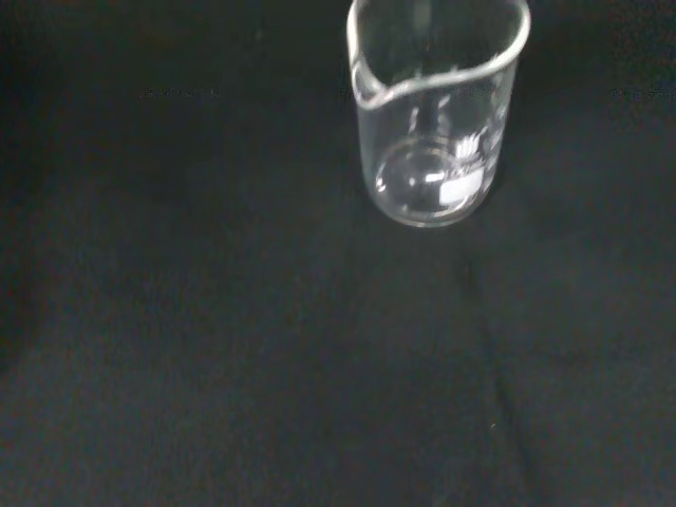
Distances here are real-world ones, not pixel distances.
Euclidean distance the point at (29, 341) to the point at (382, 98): 15.1 cm
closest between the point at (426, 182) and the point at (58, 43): The point at (426, 182)
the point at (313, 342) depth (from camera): 22.1 cm
